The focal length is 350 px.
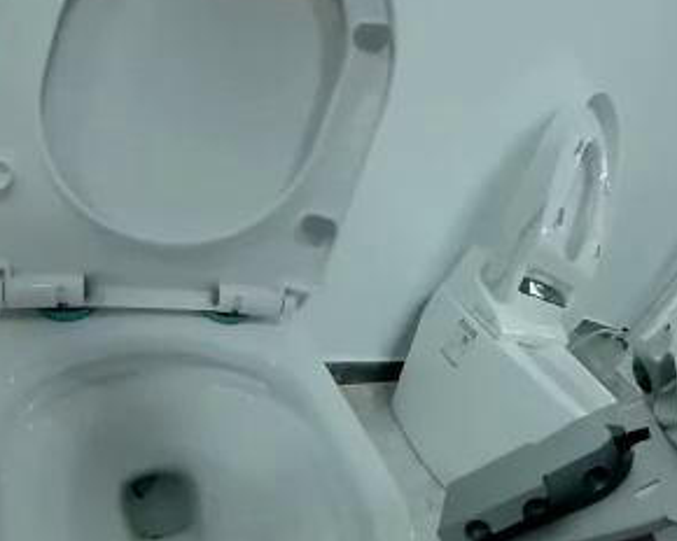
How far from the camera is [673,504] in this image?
64mm

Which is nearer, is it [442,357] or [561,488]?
[561,488]

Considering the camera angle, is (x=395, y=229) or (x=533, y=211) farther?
(x=395, y=229)

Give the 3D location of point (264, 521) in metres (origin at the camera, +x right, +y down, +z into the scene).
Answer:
(-0.092, 0.268, 0.321)

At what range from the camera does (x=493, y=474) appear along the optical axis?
152 mm

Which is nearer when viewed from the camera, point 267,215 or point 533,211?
point 267,215

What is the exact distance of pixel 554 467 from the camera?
114 millimetres

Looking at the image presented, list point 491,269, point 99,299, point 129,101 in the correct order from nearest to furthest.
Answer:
point 129,101 → point 99,299 → point 491,269

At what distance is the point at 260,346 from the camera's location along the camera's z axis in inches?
15.12

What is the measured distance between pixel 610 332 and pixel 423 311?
192.7 centimetres

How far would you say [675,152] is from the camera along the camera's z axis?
1164mm

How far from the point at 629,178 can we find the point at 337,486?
1462 mm

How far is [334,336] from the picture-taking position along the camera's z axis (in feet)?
2.886

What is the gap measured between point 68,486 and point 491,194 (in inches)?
37.91

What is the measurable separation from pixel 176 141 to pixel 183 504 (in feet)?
1.395

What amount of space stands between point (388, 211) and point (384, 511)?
618mm

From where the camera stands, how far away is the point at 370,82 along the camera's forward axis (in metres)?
0.358

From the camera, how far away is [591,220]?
818mm

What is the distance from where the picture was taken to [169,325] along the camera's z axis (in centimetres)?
35.9

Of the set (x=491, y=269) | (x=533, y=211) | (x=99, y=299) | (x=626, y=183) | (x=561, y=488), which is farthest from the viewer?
(x=626, y=183)

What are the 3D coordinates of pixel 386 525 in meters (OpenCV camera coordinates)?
(0.034, 0.202, 0.229)

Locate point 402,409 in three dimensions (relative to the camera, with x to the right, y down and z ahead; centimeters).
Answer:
(17.6, 38.0, 91.1)

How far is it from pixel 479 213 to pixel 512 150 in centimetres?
17.2
